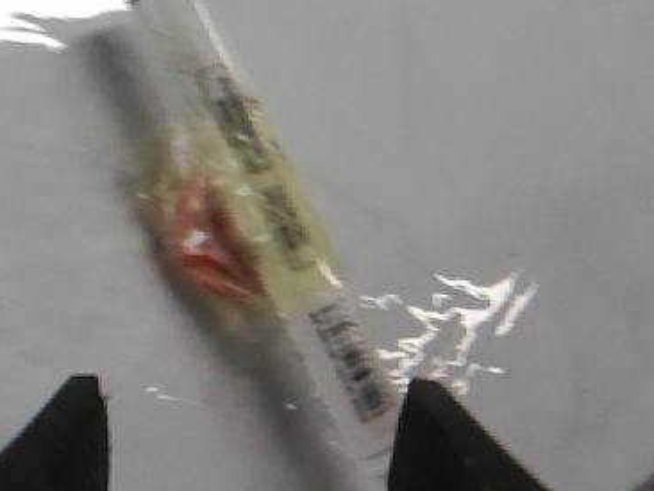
| the point at (124, 343) range from camera | 171 mm |
| the point at (424, 165) camera distance | 221 mm |
| the point at (653, 184) range from camera | 269 mm |
